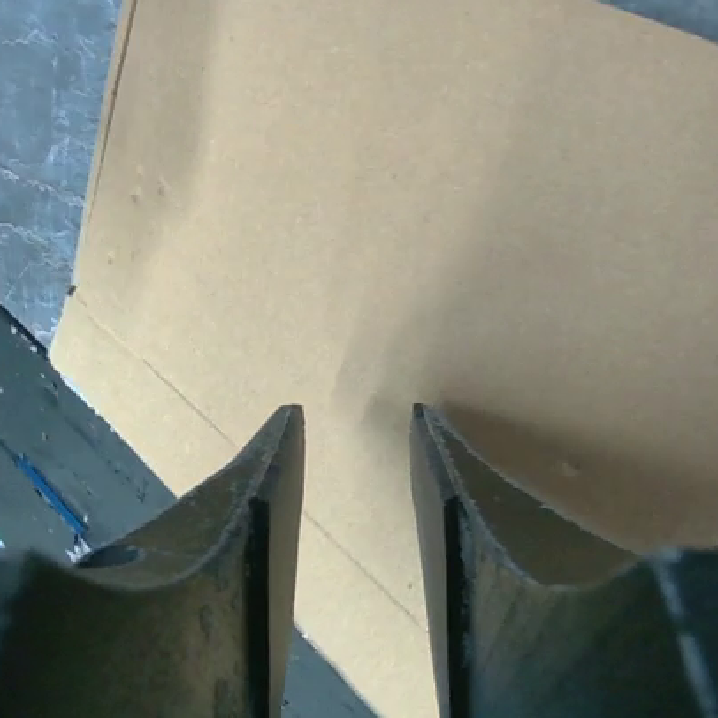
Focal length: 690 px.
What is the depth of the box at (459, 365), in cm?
16.5
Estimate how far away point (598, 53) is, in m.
0.132
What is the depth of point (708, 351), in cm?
12.4
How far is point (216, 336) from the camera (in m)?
0.204
